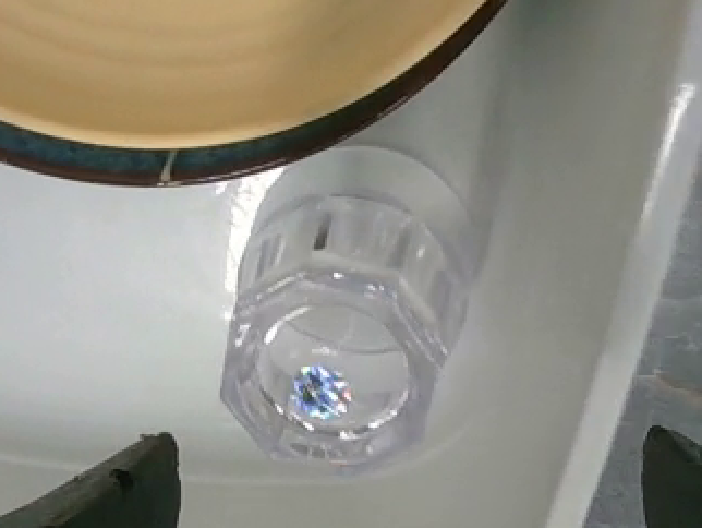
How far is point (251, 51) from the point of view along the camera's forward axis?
20.0 cm

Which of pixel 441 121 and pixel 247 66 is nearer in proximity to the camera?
pixel 247 66

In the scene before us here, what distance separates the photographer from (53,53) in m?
0.20

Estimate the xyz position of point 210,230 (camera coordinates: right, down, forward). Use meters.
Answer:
(-0.039, -0.009, 0.246)

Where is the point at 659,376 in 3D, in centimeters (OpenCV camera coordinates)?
(9.4, 3.4, 25.2)

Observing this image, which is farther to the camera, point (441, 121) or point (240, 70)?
point (441, 121)

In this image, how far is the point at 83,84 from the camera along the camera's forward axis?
0.20 metres

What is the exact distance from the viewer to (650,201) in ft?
0.49

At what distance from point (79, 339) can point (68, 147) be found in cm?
7.6

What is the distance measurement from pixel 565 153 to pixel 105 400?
0.527 ft

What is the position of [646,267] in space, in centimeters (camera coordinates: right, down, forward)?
(5.4, 0.1, 15.4)

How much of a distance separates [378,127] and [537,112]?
0.137 feet

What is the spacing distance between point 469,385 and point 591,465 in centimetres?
7.7

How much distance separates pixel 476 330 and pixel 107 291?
0.11m

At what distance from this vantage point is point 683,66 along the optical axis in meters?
0.14

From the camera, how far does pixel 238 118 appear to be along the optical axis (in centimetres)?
19.6

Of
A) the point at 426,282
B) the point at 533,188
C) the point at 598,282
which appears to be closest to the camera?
the point at 598,282

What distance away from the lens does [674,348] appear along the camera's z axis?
0.25 m

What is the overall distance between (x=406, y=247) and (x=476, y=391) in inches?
2.84

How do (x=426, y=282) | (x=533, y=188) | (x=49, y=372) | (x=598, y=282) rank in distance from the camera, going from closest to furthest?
(x=598, y=282), (x=426, y=282), (x=533, y=188), (x=49, y=372)

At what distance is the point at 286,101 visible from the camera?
19.3 cm

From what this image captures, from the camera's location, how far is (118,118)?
201mm

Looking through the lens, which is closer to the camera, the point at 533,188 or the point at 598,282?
the point at 598,282
